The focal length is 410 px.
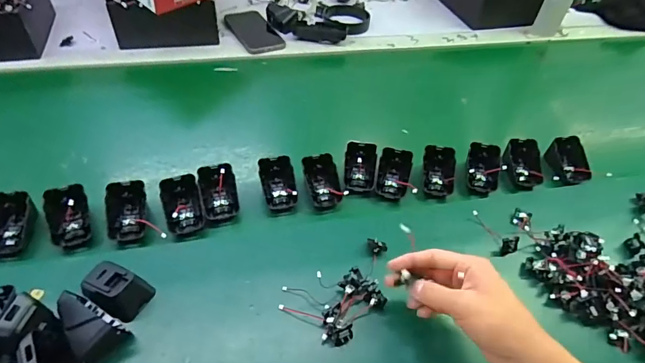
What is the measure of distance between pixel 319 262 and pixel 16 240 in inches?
13.45

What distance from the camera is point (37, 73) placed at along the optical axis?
0.655m

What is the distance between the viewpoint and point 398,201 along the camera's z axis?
1.806 ft

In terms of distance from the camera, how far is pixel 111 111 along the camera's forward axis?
0.700m

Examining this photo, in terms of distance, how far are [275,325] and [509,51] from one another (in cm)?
84.6

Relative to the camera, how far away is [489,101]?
1055 mm

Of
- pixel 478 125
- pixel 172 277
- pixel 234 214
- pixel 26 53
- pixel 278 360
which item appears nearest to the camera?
pixel 278 360

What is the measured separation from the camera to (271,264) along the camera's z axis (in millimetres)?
467

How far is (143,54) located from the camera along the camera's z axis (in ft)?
2.370

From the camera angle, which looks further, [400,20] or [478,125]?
[478,125]

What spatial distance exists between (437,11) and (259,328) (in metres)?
0.804

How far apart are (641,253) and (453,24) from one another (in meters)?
0.590

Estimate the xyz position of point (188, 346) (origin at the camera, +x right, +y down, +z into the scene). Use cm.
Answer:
(-13.1, 16.2, 39.9)

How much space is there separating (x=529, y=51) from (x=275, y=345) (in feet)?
2.920

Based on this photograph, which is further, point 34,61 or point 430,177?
point 34,61

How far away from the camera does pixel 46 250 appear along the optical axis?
1.520 ft

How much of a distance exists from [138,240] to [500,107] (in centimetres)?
94.6

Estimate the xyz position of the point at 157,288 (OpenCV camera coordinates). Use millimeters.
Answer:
(-177, 115, 438)

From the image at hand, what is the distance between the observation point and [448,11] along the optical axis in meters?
0.919

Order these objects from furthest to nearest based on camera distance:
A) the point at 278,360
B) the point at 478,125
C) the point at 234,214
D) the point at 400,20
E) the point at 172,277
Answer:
the point at 478,125 > the point at 400,20 > the point at 234,214 > the point at 172,277 > the point at 278,360

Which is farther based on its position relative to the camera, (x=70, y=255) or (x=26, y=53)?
(x=26, y=53)

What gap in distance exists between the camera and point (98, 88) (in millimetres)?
686

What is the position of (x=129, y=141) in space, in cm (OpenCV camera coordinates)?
(-34.0, -7.1, 71.8)
